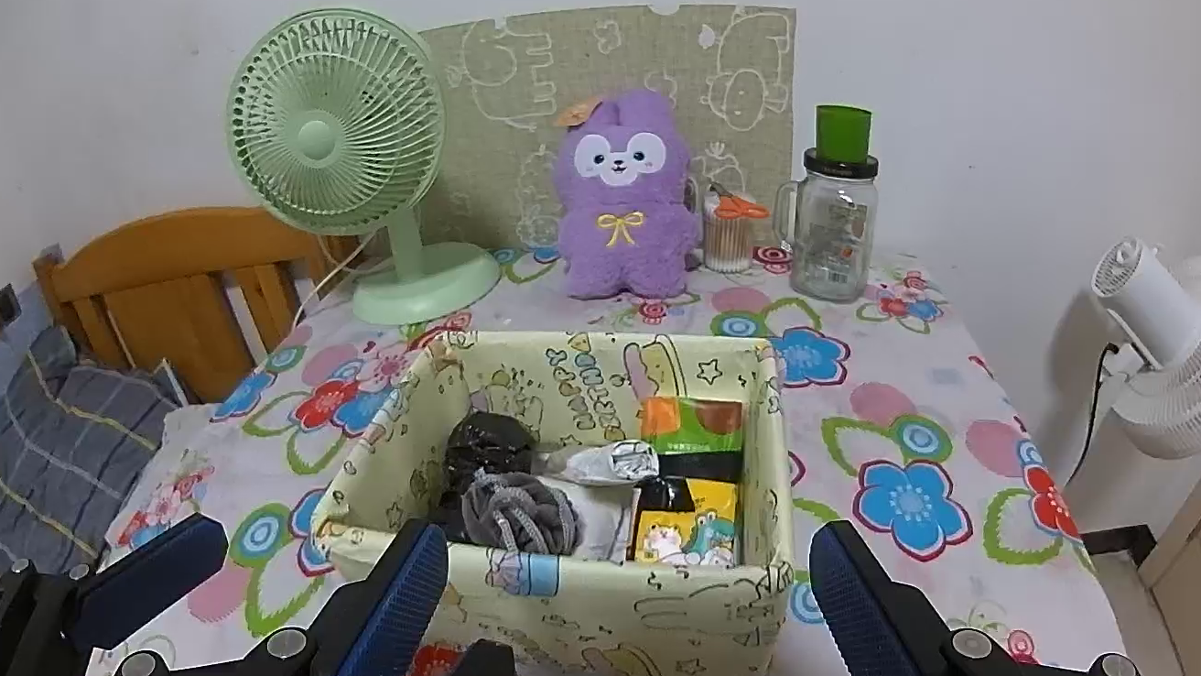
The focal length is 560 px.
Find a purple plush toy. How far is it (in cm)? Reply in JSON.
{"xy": [623, 192], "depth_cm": 51.6}
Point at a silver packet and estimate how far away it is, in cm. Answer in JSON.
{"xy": [610, 463], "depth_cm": 26.3}
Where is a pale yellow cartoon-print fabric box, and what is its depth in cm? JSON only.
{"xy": [724, 614], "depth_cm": 19.2}
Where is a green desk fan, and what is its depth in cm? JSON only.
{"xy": [340, 156], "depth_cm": 40.1}
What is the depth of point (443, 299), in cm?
55.3
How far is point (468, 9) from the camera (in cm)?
51.5
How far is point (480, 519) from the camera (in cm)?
23.2
